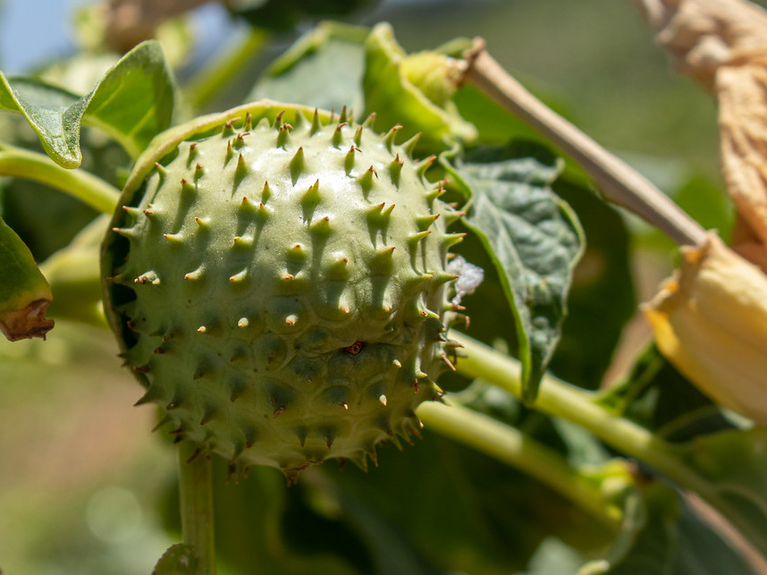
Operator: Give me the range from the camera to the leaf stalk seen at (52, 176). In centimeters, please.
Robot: 13.8
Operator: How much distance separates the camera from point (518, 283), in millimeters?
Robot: 134
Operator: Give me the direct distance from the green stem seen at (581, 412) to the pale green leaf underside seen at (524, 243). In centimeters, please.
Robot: 3.0
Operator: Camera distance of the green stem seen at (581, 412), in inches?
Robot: 6.1
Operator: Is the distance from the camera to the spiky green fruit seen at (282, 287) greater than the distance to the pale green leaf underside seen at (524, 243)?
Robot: nope
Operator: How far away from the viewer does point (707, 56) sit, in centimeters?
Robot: 15.4
